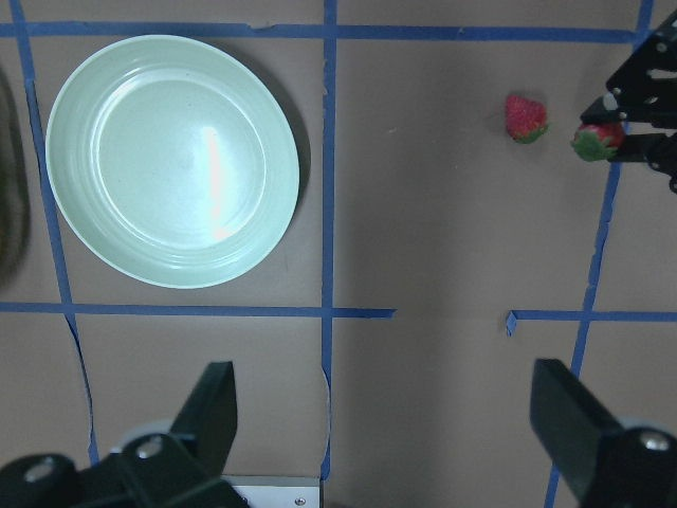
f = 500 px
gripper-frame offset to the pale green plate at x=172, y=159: 6 inches left, 2 inches up, 10 inches forward
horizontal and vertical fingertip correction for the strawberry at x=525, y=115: 5 inches right, 4 inches up
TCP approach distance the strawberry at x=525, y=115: 10 inches
